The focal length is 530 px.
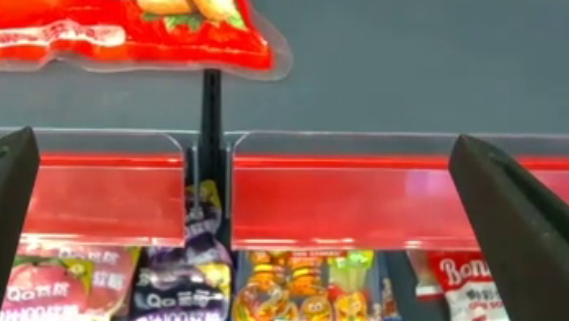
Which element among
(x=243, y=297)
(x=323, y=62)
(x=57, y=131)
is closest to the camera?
(x=57, y=131)

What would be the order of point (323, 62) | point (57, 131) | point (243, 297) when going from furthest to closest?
point (243, 297) → point (323, 62) → point (57, 131)

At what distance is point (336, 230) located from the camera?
0.659ft

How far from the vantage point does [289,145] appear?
0.627ft

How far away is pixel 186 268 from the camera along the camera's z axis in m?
0.543

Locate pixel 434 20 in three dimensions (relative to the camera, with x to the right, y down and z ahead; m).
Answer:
(0.064, -0.061, 0.249)

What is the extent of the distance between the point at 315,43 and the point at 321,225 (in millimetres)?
79

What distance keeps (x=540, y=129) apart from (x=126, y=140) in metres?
0.148

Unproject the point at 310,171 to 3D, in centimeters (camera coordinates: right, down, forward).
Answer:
(0.8, 0.4, 19.0)

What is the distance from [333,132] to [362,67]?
0.140ft

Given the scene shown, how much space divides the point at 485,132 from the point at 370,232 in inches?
2.13

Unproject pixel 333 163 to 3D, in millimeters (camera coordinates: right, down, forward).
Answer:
(16, 1, 190)

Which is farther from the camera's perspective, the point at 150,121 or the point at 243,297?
the point at 243,297

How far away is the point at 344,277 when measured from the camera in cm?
53.1

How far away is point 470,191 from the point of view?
4.94 inches

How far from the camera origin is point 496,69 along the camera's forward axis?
0.230 metres

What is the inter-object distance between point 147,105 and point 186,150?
0.024 meters

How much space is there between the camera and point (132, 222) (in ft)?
0.629

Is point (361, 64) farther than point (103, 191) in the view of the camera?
Yes

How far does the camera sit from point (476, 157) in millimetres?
124

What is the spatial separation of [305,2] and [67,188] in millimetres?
136

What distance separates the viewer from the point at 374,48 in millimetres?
232

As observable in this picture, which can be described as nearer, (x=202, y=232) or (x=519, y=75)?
(x=519, y=75)
